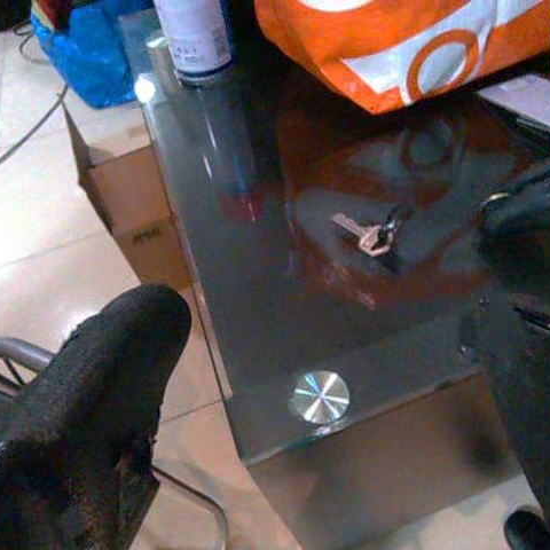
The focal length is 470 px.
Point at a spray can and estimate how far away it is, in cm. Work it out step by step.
Location: (194, 23)
Edges: (169, 44), (228, 32)
Apparent span = sqrt((228 - 169)^2 + (44 - 32)^2) = 60 px
True span: about 5.5 cm
Depth = focal length * true span / apparent span = 470 * 5.5 / 60 = 43.1 cm
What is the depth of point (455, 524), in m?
0.68
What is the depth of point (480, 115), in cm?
35.7
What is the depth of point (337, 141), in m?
0.36
